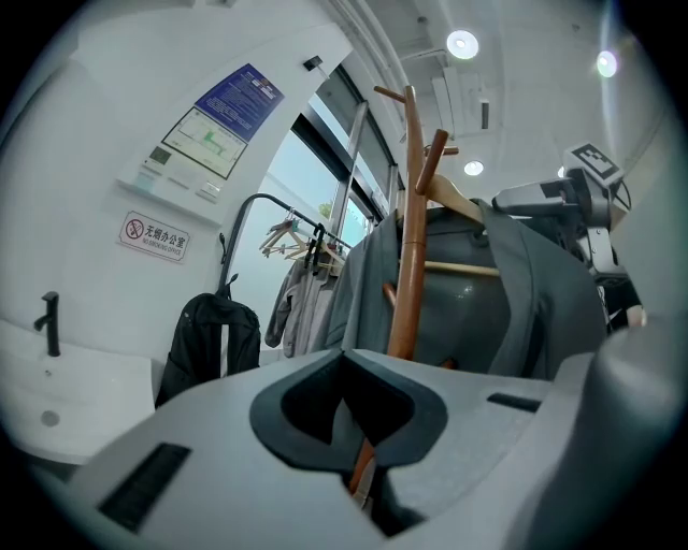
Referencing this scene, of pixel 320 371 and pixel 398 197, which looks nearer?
pixel 320 371

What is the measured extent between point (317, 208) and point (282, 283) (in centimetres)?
78.6

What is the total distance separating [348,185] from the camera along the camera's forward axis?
1667 mm

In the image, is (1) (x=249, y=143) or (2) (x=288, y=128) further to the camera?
(2) (x=288, y=128)

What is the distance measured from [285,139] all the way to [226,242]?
1.115 meters

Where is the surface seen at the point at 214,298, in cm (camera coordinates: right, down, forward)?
(-42.9, 8.6, 45.7)

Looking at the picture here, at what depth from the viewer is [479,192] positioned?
3503mm

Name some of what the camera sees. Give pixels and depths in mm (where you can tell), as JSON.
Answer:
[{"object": "garment", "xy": [527, 290]}, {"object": "hanger", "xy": [458, 199]}, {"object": "pole", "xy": [411, 215], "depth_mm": 209}]

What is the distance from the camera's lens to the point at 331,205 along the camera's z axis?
1.642 m

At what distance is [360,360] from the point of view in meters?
0.088

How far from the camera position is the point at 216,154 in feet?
1.457

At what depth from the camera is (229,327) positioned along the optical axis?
0.477 m

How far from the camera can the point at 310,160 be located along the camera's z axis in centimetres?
133.0

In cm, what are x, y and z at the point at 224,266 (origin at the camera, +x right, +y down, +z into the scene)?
(-45.0, -2.1, 53.6)

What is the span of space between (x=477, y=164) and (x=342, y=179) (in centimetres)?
396.1

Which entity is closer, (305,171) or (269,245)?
(269,245)

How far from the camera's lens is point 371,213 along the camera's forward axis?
2.256 meters

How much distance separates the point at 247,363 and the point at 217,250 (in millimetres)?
419
